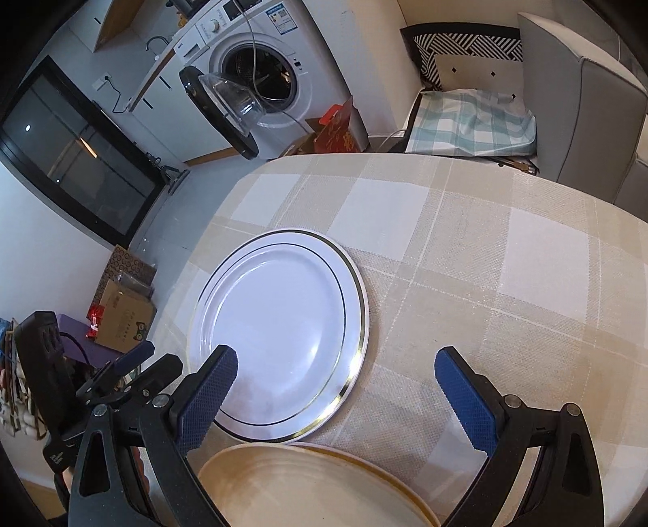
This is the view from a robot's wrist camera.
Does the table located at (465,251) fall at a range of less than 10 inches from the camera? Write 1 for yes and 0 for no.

1

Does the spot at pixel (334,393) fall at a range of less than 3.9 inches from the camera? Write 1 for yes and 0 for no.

0

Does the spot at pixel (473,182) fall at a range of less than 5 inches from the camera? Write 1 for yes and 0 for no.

0

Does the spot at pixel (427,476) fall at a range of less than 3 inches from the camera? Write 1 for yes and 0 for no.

0

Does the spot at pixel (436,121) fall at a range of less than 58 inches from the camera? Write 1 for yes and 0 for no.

1

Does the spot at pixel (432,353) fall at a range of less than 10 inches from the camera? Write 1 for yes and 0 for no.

1

